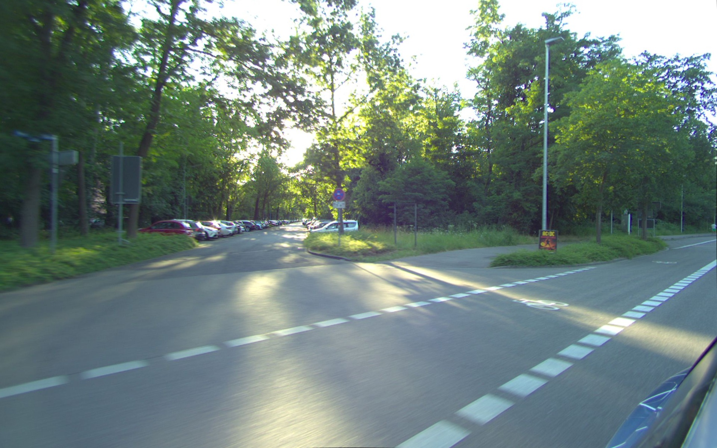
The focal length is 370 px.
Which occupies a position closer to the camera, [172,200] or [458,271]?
[458,271]

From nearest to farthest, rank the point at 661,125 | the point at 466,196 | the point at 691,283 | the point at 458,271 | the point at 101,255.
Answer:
the point at 691,283
the point at 458,271
the point at 101,255
the point at 661,125
the point at 466,196

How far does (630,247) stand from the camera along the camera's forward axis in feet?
56.0

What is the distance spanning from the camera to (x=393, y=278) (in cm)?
1011

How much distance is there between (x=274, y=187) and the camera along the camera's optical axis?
236 feet

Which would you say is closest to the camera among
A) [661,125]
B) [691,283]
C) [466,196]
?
[691,283]

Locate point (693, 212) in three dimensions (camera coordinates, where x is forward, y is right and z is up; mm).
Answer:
(58521, 53638, 1029)

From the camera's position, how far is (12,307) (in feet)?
22.2

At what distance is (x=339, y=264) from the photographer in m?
13.9

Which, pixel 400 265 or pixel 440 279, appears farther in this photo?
pixel 400 265

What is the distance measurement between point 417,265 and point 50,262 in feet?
37.4

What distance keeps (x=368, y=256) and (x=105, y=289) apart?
10.0m

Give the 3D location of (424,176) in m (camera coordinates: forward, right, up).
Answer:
(29.65, 5.68, 3.35)

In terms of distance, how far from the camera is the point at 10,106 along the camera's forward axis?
11422 mm

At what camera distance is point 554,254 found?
13.9 metres

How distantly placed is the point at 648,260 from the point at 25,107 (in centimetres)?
2279

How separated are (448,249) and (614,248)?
6.97m

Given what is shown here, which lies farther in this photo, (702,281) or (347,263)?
(347,263)

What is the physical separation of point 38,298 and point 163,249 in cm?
1095

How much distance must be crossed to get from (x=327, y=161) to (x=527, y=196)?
16.7m

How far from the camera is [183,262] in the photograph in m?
14.0

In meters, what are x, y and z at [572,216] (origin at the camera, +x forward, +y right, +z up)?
(38.83, 22.93, 0.32)

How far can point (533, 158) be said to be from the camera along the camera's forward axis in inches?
1193
